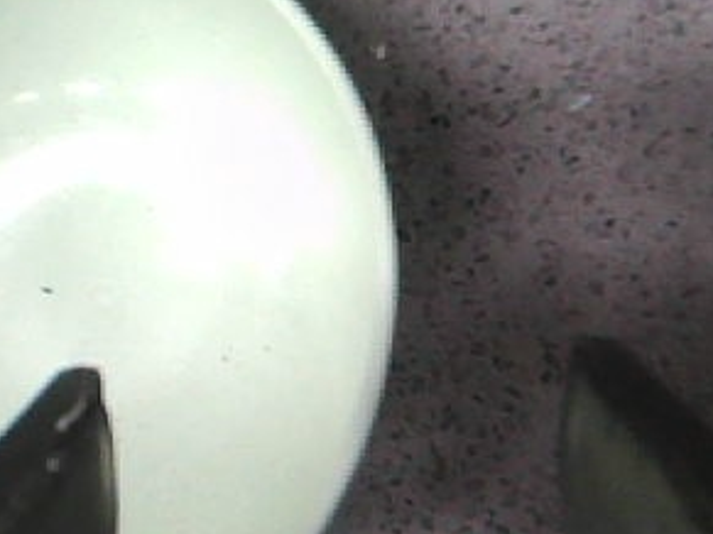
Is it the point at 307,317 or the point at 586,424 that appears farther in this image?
the point at 307,317

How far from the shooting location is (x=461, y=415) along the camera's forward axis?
0.237 metres

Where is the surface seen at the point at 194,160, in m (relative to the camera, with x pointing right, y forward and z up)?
(-0.034, 0.249, 0.022)

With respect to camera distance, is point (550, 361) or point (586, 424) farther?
point (550, 361)

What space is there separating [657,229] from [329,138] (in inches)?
2.79

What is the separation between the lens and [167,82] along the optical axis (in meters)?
0.242

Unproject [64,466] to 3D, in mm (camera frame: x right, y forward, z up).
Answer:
(-23, 97, -15)

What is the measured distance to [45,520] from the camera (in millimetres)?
92

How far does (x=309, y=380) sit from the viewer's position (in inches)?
8.93

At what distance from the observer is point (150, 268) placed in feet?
0.823

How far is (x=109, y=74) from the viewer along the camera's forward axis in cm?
24.5

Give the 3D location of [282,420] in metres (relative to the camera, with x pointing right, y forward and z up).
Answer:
(-0.014, 0.229, -0.028)

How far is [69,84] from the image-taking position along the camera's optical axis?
0.811 ft

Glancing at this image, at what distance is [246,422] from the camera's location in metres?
0.238

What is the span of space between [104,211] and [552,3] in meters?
0.103

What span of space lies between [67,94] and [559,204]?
0.104 metres

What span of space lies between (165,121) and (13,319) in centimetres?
5.2

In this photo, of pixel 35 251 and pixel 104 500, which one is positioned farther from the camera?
pixel 35 251

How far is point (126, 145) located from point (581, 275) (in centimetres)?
9.7

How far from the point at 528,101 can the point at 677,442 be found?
15.4 cm

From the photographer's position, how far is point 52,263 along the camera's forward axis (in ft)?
0.835
